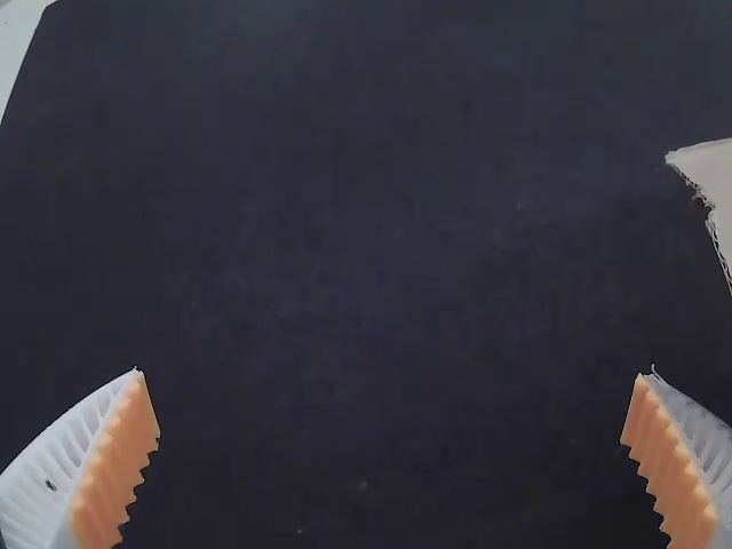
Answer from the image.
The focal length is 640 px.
(1) Check: the spot at (263, 220) nearer than 55 cm to camera?
Solution: yes
(2) From the camera, how far is the spot at (138, 367)?
Solution: approx. 31.9 cm
(3) Please report the distance between the lens and the spot at (713, 353).
Solution: approx. 27.1 cm
(4) Find the depth of the spot at (649, 352).
Solution: approx. 27.9 cm
